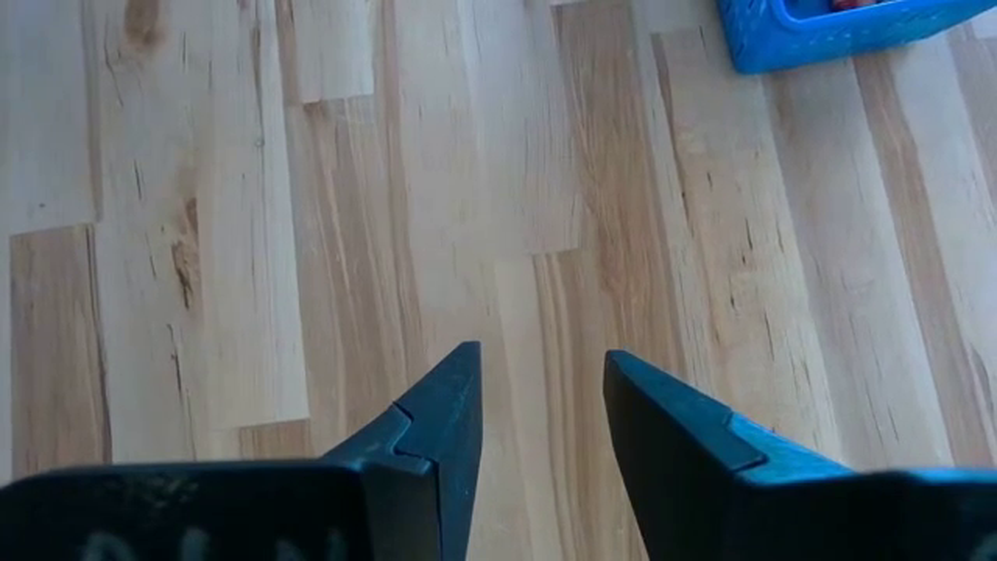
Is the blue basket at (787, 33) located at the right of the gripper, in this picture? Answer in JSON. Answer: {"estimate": true}
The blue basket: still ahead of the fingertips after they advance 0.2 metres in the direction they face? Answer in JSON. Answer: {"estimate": false}
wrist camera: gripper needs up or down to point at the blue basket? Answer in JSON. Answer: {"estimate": "up"}
